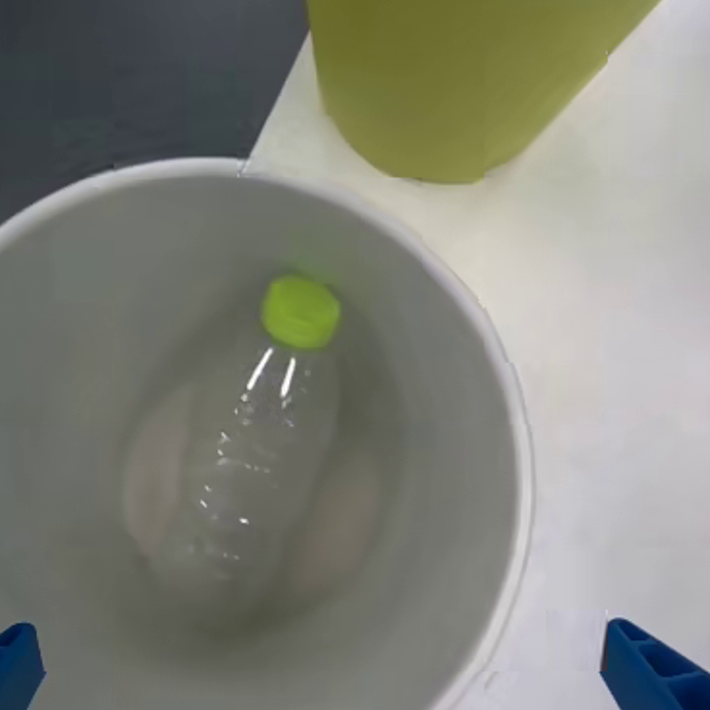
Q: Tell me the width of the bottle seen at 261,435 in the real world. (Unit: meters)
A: 0.082 m.
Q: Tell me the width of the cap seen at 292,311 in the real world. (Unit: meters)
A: 0.031 m.
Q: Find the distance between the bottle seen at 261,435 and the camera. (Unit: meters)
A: 0.458 m.
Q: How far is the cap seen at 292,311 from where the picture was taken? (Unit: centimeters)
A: 30.7 cm.
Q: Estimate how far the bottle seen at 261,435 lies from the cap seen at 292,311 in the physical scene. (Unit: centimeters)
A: 16.1 cm.
